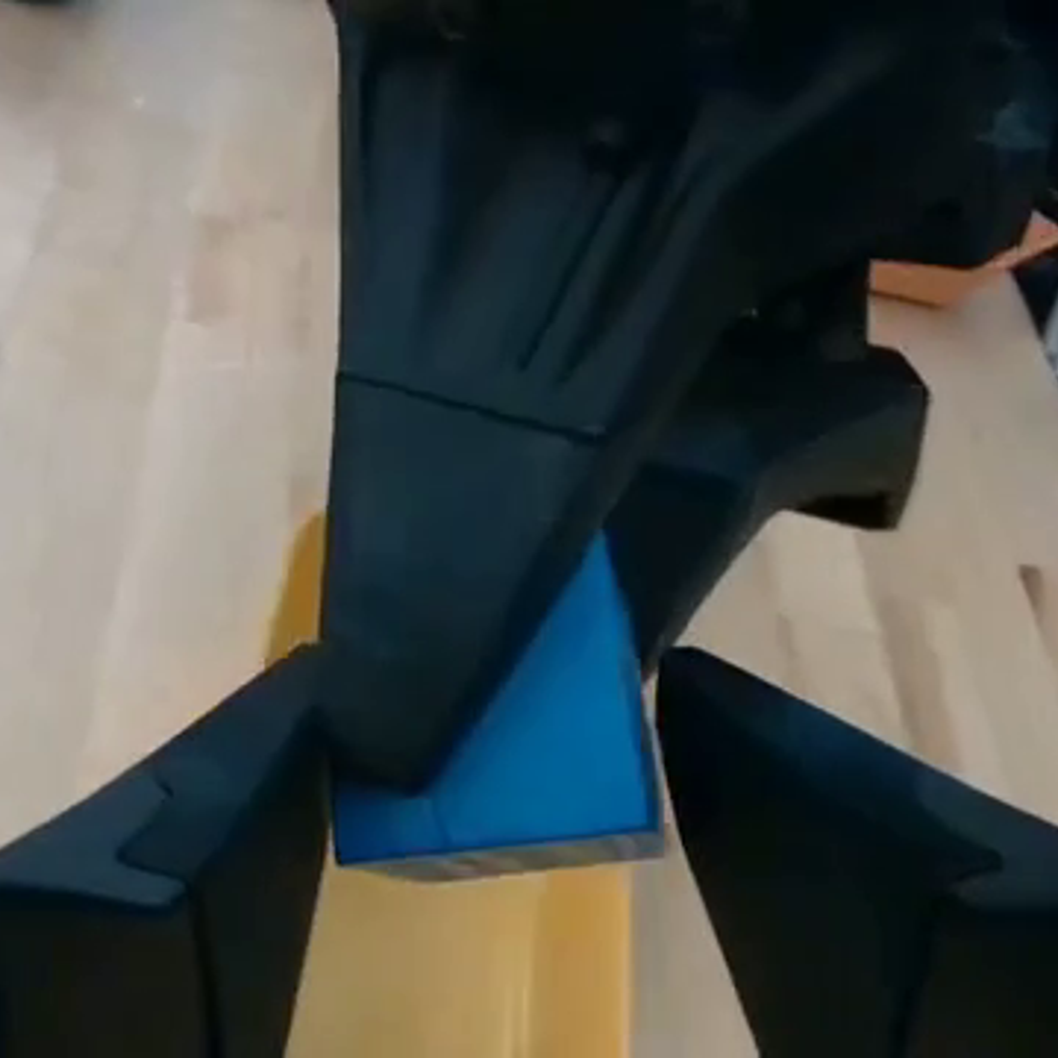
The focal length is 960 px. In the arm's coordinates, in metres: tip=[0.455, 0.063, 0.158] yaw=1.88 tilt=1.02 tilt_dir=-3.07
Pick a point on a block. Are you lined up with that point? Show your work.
Block: at (501, 736)
Going straight down, the gripper lands at: (501, 705)
Gap right in the picture: about -0.007 m
Gap up in the picture: about -0.011 m
Picture right, in the arm's axes = (cos(yaw), sin(yaw)) = (cos(1.88), sin(1.88)) = (-0.304, 0.953)
Picture up, in the arm's axes = (-sin(yaw), cos(yaw)) = (-0.953, -0.304)
Move = gap right * picture right + gap up * picture up = -0.007 * (-0.304, 0.953) + (-0.011) * (-0.953, -0.304) = (0.013, -0.003) m
Target = tip + move = (0.455, 0.063) + (0.013, -0.003) = (0.468, 0.060) m
Distance to move = sqrt(0.013^2 + (-0.003)^2) = 0.013 m
Lined up (within 0.02 m)? 0.013 < 0.02, so yes
